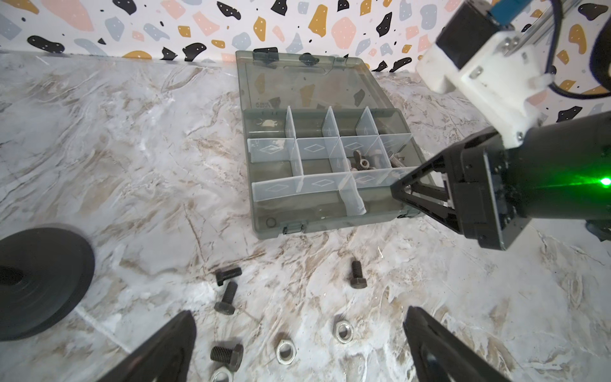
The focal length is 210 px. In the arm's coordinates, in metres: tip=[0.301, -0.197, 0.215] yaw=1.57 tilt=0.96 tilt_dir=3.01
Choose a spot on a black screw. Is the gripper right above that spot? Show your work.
Black screw: at (226, 356)
Going straight down, the gripper lands at: (271, 317)
Offset right in the image ≈ -0.049 m
Offset up in the image ≈ -0.035 m
Image right, in the arm's axes = (cos(yaw), sin(yaw)) = (cos(1.57), sin(1.57)) = (0.001, 1.000)
Image up, in the arm's axes = (-sin(yaw), cos(yaw)) = (-1.000, 0.001)
Move = offset right × image right + offset up × image up = -0.049 × (0.001, 1.000) + (-0.035) × (-1.000, 0.001) = (0.035, -0.049) m
Goal = tip + move = (0.301, -0.197) + (0.035, -0.049) = (0.336, -0.246) m
Length of the move = √(0.035² + (-0.049)²) = 0.060 m
Lined up (within 0.02 m)? 0.060 ≥ 0.02, so no
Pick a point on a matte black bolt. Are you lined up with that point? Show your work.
Matte black bolt: at (357, 281)
Going straight down, the gripper lands at: (271, 317)
Offset right in the image ≈ 0.112 m
Offset up in the image ≈ 0.040 m
Image right, in the arm's axes = (cos(yaw), sin(yaw)) = (cos(1.57), sin(1.57)) = (0.001, 1.000)
Image up, in the arm's axes = (-sin(yaw), cos(yaw)) = (-1.000, 0.001)
Move = offset right × image right + offset up × image up = 0.112 × (0.001, 1.000) + 0.040 × (-1.000, 0.001) = (-0.040, 0.112) m
Goal = tip + move = (0.301, -0.197) + (-0.040, 0.112) = (0.261, -0.085) m
Length of the move = √((-0.040)² + 0.112²) = 0.119 m
Lined up (within 0.02 m)? 0.119 ≥ 0.02, so no
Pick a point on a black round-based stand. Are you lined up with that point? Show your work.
Black round-based stand: at (47, 260)
Going straight down, the gripper lands at: (271, 317)
Offset right in the image ≈ -0.259 m
Offset up in the image ≈ 0.055 m
Image right, in the arm's axes = (cos(yaw), sin(yaw)) = (cos(1.57), sin(1.57)) = (0.001, 1.000)
Image up, in the arm's axes = (-sin(yaw), cos(yaw)) = (-1.000, 0.001)
Move = offset right × image right + offset up × image up = -0.259 × (0.001, 1.000) + 0.055 × (-1.000, 0.001) = (-0.055, -0.259) m
Goal = tip + move = (0.301, -0.197) + (-0.055, -0.259) = (0.246, -0.456) m
Length of the move = √((-0.055)² + (-0.259)²) = 0.265 m
Lined up (within 0.02 m)? 0.265 ≥ 0.02, so no
